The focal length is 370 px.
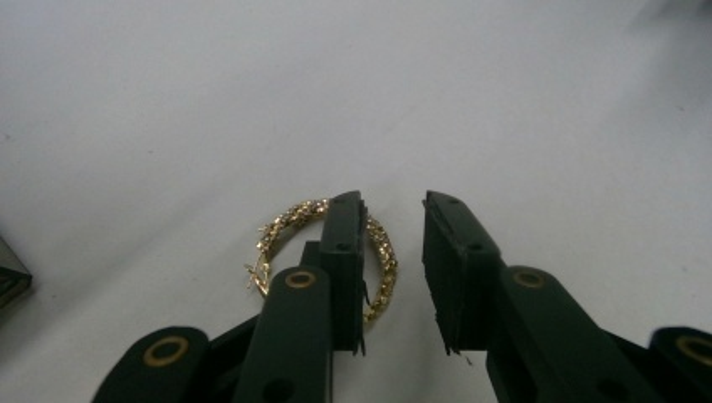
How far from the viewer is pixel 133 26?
0.161 meters

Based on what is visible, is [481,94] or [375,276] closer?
[375,276]

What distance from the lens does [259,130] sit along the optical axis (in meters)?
0.142

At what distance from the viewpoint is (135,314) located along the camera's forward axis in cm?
11.1

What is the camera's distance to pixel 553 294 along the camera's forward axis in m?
0.066

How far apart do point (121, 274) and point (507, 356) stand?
114 mm

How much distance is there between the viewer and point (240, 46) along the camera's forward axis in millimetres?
160

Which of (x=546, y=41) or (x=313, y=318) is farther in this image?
(x=546, y=41)

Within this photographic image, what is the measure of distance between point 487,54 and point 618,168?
7.3 centimetres

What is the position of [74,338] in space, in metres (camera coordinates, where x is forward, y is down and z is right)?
(0.107, 0.040, -0.083)

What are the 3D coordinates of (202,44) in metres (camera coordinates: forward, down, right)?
(0.159, -0.069, -0.068)

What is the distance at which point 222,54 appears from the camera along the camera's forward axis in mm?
157

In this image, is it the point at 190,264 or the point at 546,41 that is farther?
the point at 546,41

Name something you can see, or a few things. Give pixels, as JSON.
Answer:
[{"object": "gold twisted hoop", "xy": [277, 224]}]

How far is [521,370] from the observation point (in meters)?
0.067

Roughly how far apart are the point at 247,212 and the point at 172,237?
0.085 feet

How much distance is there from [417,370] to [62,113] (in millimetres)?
160

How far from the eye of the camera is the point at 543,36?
0.174 metres
